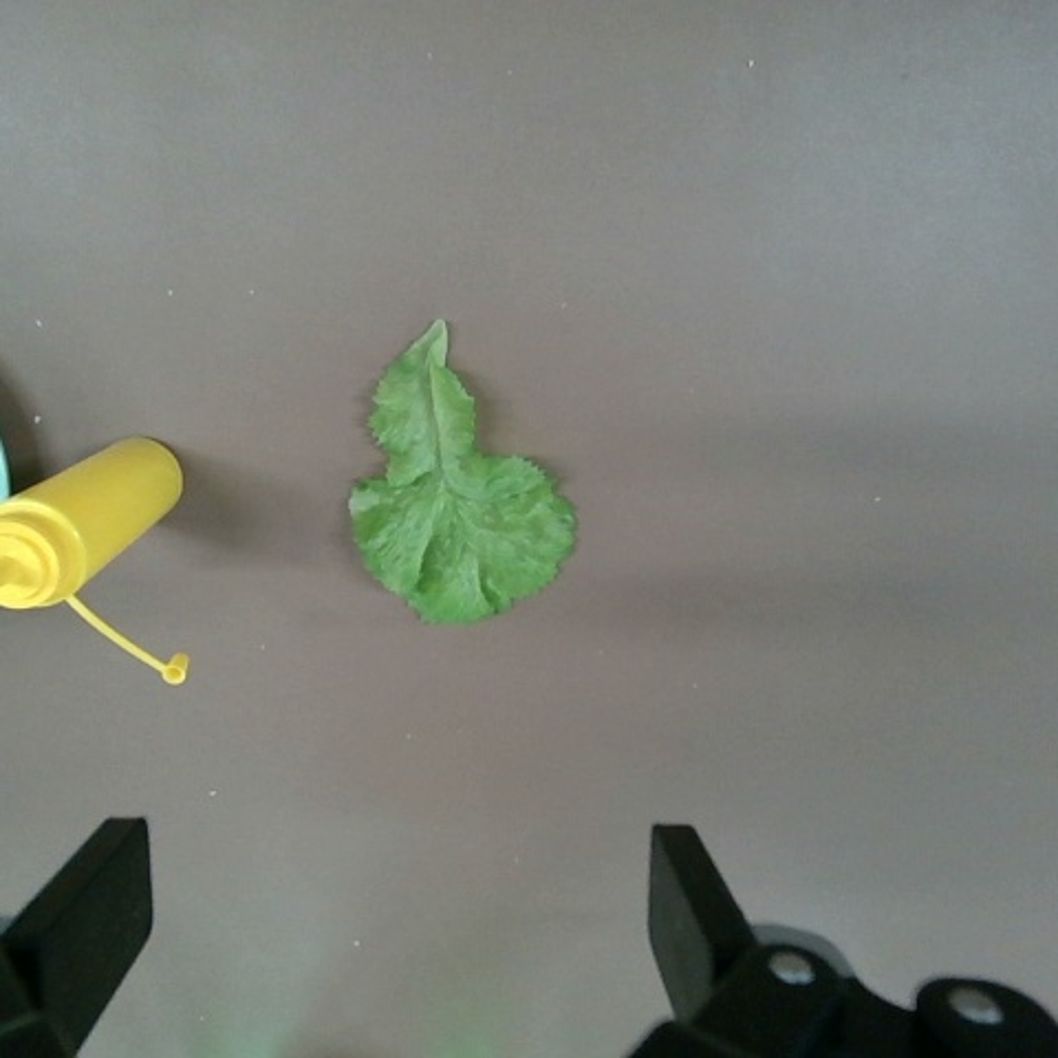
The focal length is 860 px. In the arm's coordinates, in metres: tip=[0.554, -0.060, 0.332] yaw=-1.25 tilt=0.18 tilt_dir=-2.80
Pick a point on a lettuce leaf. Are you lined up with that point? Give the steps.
Lettuce leaf: at (466, 530)
Going straight down, the gripper lands at: (435, 471)
Gap right in the picture ≈ 0.016 m
Gap up in the picture ≈ -0.035 m
Picture right, in the arm's axes = (cos(yaw), sin(yaw)) = (cos(-1.25), sin(-1.25)) = (0.315, -0.949)
Picture up, in the arm's axes = (-sin(yaw), cos(yaw)) = (0.949, 0.315)
Move = gap right × picture right + gap up × picture up = 0.016 × (0.315, -0.949) + (-0.035) × (0.949, 0.315) = (-0.028, -0.026) m
New position = tip + move = (0.554, -0.060) + (-0.028, -0.026) = (0.526, -0.086) m
Distance to move = √((-0.028)² + (-0.026)²) = 0.038 m
Lined up (within 0.02 m)? 0.038 ≥ 0.02, so no
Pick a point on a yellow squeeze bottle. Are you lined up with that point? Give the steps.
Yellow squeeze bottle: at (49, 538)
Going straight down, the gripper lands at: (435, 471)
Gap right in the picture ≈ -0.154 m
Gap up in the picture ≈ 0.004 m
Picture right, in the arm's axes = (cos(yaw), sin(yaw)) = (cos(-1.25), sin(-1.25)) = (0.315, -0.949)
Picture up, in the arm's axes = (-sin(yaw), cos(yaw)) = (0.949, 0.315)
Move = gap right × picture right + gap up × picture up = -0.154 × (0.315, -0.949) + 0.004 × (0.949, 0.315) = (-0.045, 0.147) m
New position = tip + move = (0.554, -0.060) + (-0.045, 0.147) = (0.509, 0.087) m
Distance to move = √((-0.045)² + 0.147²) = 0.154 m
Lined up (within 0.02 m)? 0.154 ≥ 0.02, so no
